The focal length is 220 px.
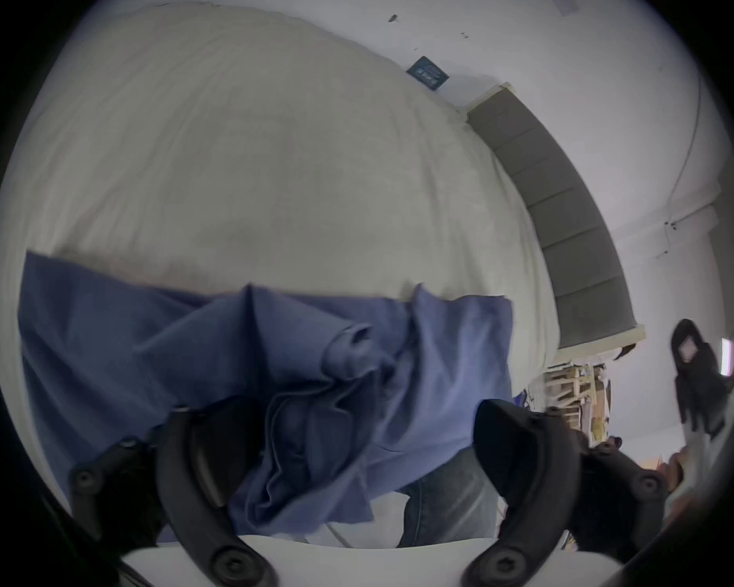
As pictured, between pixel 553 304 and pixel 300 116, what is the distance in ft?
2.491

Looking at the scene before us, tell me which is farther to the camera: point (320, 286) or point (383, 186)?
point (383, 186)

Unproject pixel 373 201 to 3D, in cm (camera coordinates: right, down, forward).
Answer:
(0.6, -9.1, 21.0)

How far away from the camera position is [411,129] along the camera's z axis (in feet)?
1.063

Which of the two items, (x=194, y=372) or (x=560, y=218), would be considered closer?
(x=194, y=372)

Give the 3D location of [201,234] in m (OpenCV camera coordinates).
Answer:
(-0.101, -0.036, 0.110)

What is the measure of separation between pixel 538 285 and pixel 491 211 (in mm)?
261

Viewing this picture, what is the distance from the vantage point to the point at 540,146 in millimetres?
541

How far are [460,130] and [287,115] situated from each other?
2.168 feet

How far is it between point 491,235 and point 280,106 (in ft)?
1.371

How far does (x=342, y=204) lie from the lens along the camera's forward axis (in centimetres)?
18.5

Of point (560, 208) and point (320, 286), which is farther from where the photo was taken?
point (560, 208)

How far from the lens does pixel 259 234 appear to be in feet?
0.443

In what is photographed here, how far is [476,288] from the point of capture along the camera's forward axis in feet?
0.980

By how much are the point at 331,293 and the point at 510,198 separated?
0.698 meters

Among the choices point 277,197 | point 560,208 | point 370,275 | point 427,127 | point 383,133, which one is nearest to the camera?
point 277,197

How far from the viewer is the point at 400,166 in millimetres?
260

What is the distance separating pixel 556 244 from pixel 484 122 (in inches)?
25.12

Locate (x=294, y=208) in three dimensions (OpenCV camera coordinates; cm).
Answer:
(-5.4, -6.4, 15.5)

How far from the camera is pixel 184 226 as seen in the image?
104 millimetres

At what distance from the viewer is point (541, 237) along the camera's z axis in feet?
1.876

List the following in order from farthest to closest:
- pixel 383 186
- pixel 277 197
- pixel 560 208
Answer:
pixel 560 208, pixel 383 186, pixel 277 197

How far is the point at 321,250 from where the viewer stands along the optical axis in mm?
162
